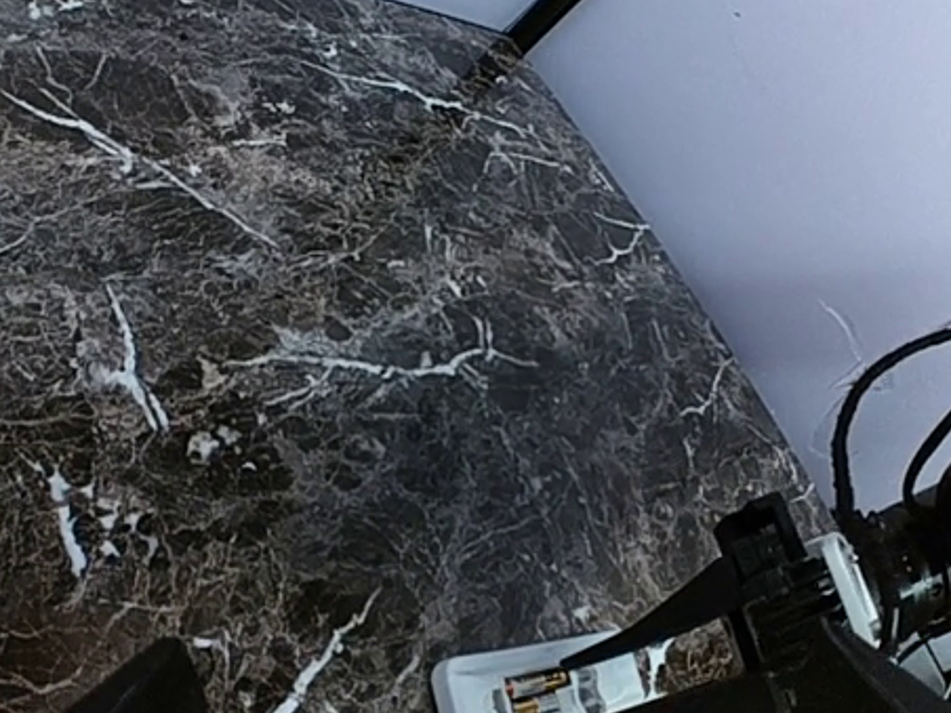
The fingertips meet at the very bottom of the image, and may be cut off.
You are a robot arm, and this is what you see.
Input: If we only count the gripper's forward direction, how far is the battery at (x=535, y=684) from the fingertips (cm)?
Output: 13.8 centimetres
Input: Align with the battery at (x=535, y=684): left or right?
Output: right
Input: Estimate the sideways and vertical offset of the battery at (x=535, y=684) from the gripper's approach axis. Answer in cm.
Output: 1.9 centimetres to the right, 19.3 centimetres down
